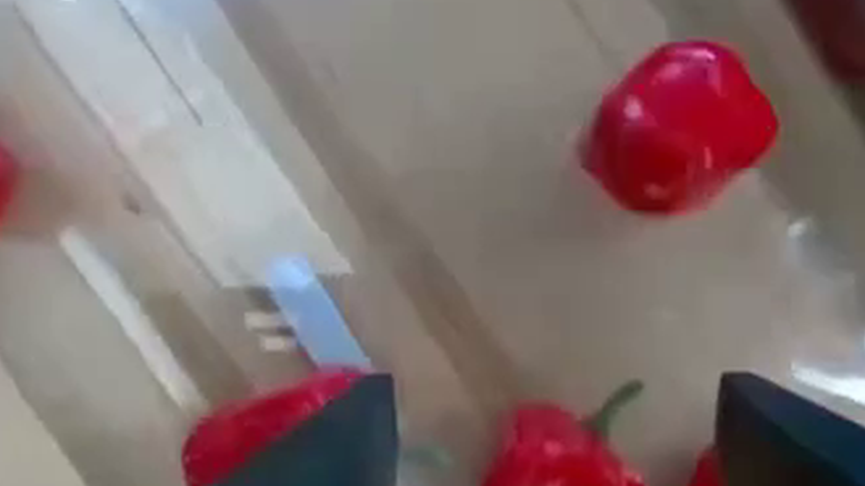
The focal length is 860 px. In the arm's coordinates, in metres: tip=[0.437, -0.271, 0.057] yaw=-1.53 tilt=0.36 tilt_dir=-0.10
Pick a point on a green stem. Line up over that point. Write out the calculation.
Green stem: at (629, 390)
Spot straight below the gripper: (529, 359)
Offset right in the picture ≈ 0.021 m
Offset up in the picture ≈ -0.006 m
Picture right, in the arm's axes = (cos(yaw), sin(yaw)) = (cos(-1.53), sin(-1.53)) = (0.041, -0.999)
Picture up, in the arm's axes = (-sin(yaw), cos(yaw)) = (0.999, 0.041)
Move = offset right × picture right + offset up × picture up = 0.021 × (0.041, -0.999) + (-0.006) × (0.999, 0.041) = (-0.005, -0.021) m
Target = tip + move = (0.437, -0.271) + (-0.005, -0.021) = (0.432, -0.292) m
Distance to move = √((-0.005)² + (-0.021)²) = 0.022 m
Lined up already (within 0.02 m)? 0.022 ≥ 0.02, so no
